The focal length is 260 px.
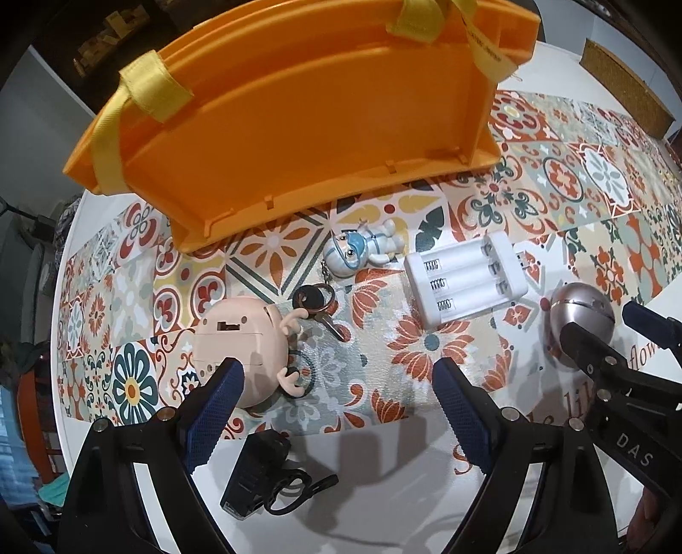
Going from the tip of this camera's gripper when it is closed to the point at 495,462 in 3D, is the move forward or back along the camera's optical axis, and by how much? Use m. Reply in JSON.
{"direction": "back", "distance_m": 0.080}

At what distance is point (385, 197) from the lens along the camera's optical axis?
0.623 feet

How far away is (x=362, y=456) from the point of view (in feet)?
0.469

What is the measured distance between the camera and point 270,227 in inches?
7.96

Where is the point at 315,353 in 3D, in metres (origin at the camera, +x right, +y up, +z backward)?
(-0.015, -0.041, -0.168)

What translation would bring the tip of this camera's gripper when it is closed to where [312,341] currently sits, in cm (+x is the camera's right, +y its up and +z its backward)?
(-1.7, 0.1, -4.0)

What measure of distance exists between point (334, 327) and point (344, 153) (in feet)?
0.382

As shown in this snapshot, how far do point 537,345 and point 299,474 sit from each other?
18.0 cm

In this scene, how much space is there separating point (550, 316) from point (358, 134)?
0.180m

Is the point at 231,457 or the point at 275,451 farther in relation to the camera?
the point at 231,457

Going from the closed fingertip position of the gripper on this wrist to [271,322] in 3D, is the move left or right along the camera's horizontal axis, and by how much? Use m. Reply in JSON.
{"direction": "left", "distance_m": 0.038}

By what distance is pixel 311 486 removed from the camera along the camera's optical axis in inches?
5.21

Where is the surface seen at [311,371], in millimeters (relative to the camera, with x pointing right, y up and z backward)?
(-17, -53, -165)

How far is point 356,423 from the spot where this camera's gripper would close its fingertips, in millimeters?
55

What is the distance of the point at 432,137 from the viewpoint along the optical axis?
15.4 centimetres

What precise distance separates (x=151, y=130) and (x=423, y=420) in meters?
0.226

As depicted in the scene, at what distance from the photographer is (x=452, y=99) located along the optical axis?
117 mm

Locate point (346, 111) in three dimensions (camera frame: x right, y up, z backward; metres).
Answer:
(0.005, 0.100, -0.122)

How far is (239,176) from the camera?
0.511 feet

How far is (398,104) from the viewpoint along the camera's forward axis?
0.121 meters

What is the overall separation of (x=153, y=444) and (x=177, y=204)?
16.2 centimetres

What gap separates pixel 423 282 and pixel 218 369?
4.70 inches

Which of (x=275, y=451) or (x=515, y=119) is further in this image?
(x=515, y=119)

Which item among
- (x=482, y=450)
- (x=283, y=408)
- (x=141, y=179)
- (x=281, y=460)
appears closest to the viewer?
(x=482, y=450)

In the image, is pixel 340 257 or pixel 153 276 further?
pixel 153 276

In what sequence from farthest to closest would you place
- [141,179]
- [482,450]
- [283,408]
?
[283,408], [141,179], [482,450]

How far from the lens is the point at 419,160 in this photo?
0.573ft
